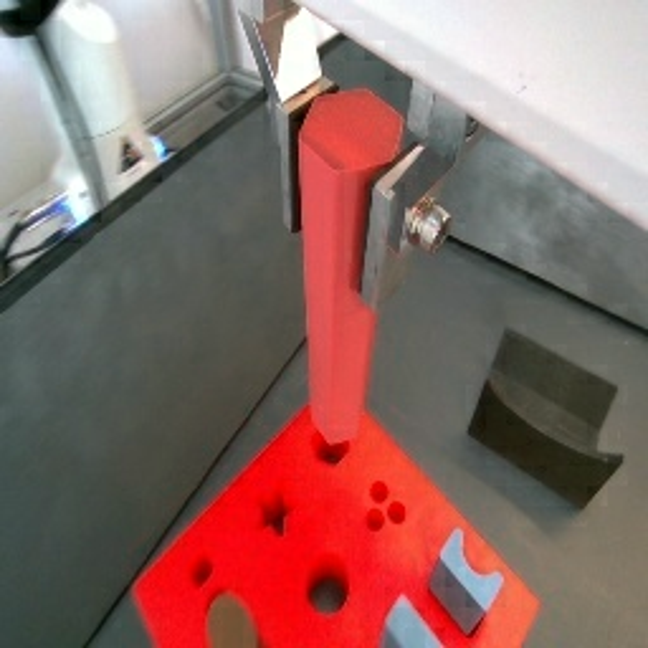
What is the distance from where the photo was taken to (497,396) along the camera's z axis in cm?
38.3

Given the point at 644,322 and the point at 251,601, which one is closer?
the point at 251,601

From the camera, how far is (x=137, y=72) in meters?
0.887

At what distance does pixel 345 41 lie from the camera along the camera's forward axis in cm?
59.7

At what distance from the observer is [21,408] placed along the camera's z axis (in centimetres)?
32.8

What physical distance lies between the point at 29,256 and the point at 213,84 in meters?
0.599

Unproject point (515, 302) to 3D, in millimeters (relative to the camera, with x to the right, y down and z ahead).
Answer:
(270, -25, 535)

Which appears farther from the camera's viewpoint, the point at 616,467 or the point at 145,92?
the point at 145,92

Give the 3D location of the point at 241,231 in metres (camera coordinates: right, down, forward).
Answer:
(-0.087, -0.084, 0.465)

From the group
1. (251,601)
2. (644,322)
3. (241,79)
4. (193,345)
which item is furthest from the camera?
(241,79)

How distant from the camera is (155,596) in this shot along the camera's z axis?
0.317 metres

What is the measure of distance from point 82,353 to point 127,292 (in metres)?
0.059

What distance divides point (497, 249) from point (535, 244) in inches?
1.91

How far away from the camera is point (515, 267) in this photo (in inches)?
22.07

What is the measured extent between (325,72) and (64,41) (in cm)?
32.6

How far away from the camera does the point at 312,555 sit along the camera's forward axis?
0.329m

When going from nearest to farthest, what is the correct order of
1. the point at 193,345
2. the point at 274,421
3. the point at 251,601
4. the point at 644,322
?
the point at 251,601
the point at 193,345
the point at 274,421
the point at 644,322

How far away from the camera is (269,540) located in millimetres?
336

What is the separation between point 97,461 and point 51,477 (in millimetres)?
35

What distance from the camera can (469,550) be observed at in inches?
12.82

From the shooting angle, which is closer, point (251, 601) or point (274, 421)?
point (251, 601)

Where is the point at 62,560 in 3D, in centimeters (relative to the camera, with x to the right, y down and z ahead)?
(-21.8, 15.0, 33.6)

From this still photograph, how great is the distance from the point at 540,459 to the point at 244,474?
0.290m
